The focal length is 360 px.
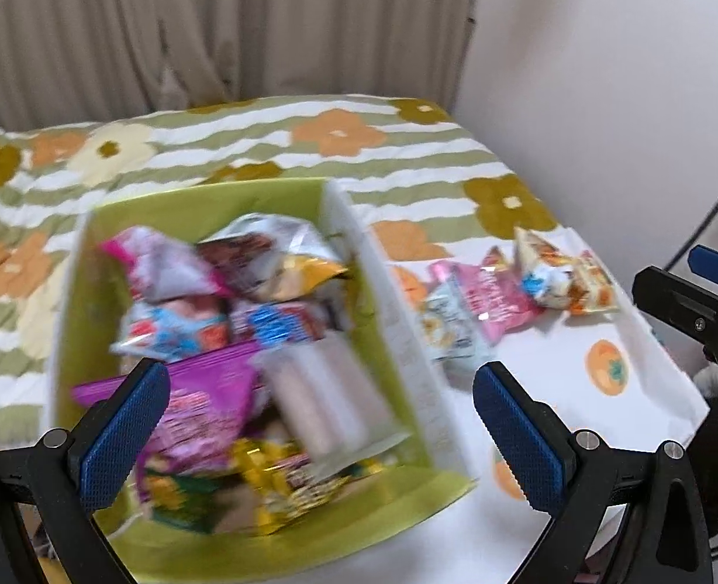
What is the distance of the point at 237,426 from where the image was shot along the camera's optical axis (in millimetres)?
233

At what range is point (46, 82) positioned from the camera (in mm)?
756

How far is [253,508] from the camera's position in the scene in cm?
25.8

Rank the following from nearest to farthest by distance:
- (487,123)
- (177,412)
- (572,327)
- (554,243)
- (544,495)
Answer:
1. (544,495)
2. (177,412)
3. (572,327)
4. (554,243)
5. (487,123)

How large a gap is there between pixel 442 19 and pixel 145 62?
117.8cm

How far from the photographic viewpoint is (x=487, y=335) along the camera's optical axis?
38.9 cm

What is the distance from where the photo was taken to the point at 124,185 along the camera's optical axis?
76.5cm

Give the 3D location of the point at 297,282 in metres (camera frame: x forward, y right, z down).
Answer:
(0.323, -0.055, -0.009)

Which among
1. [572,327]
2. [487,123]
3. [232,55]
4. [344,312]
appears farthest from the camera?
[487,123]

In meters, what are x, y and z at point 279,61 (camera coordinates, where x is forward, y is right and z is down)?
(1.118, -0.282, -0.856)

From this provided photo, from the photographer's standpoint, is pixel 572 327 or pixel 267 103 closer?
pixel 572 327

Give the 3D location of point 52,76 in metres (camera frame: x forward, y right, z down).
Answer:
(0.756, -1.094, -0.753)

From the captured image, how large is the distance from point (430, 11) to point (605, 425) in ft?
4.998

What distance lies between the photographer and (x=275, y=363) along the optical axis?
0.853 feet

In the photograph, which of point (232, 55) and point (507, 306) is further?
point (232, 55)

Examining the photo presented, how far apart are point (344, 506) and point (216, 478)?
0.102 meters

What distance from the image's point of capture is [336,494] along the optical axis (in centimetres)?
26.2

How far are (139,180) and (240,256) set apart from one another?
2.361 ft

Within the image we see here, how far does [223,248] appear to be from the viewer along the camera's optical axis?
0.999 feet

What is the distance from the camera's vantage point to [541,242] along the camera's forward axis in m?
0.440

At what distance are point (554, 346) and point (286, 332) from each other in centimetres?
37.1

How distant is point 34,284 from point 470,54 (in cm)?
170.7

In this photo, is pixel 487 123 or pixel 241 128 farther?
pixel 487 123
